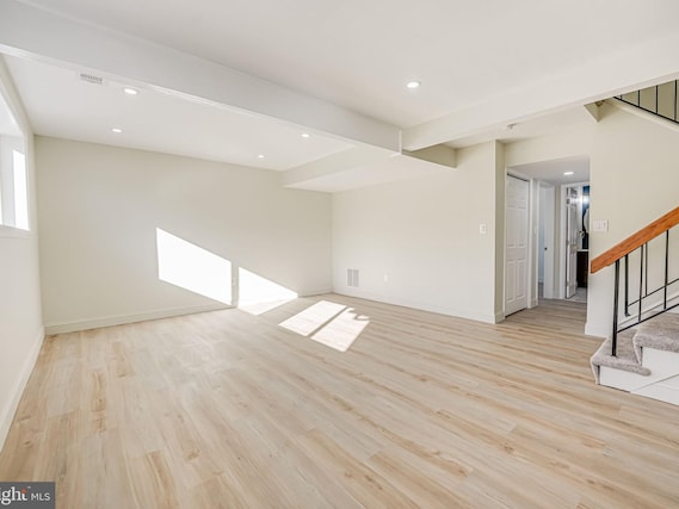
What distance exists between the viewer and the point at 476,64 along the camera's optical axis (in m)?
2.53

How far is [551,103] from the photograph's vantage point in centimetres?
269

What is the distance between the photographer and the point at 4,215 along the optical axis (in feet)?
10.3

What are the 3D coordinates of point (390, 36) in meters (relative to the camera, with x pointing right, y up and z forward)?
(0.37, 1.53, 2.20)

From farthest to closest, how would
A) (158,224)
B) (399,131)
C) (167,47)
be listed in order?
(158,224) > (399,131) > (167,47)

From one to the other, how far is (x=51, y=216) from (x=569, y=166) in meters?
7.17

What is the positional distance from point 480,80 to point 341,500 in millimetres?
3247

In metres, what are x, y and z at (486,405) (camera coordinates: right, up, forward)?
(1.06, -1.09, 2.23)

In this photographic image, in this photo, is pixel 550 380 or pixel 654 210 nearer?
pixel 550 380

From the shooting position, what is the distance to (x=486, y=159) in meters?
4.41

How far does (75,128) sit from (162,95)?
176 centimetres

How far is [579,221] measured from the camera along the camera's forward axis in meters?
6.46

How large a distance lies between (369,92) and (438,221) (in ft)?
8.57

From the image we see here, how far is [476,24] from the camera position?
2.05 metres

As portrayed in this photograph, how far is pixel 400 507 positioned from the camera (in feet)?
4.63

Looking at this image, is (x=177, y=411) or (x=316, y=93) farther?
(x=316, y=93)

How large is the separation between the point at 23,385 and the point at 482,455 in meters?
3.51

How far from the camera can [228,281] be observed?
19.0ft

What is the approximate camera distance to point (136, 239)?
4900 millimetres

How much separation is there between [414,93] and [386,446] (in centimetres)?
298

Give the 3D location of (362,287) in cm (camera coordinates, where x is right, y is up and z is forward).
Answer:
(49, -70, 657)

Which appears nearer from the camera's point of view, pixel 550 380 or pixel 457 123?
pixel 550 380

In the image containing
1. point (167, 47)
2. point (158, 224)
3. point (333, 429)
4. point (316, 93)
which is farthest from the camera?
point (158, 224)
